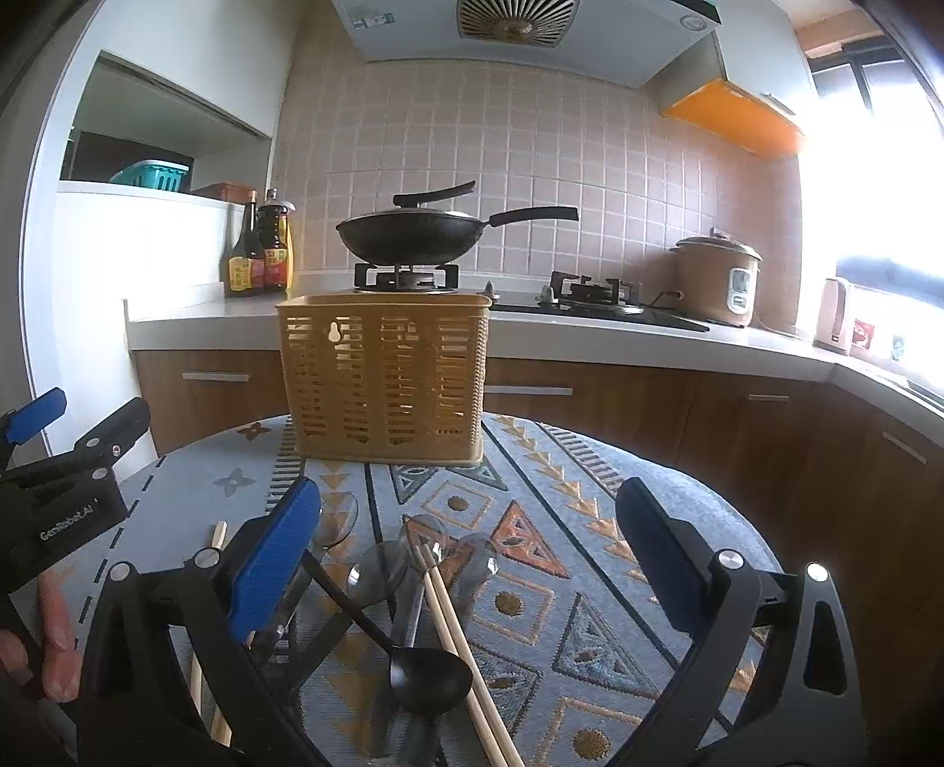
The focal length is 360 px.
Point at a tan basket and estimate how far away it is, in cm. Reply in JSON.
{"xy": [384, 374], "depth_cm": 29.8}
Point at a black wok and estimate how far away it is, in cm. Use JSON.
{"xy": [407, 235], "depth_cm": 61.9}
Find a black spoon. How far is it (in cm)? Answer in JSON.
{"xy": [430, 680], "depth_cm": 12.7}
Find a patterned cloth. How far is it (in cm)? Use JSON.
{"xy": [575, 645], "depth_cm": 15.6}
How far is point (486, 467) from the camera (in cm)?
33.0
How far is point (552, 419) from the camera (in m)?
0.522
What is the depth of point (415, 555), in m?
0.223
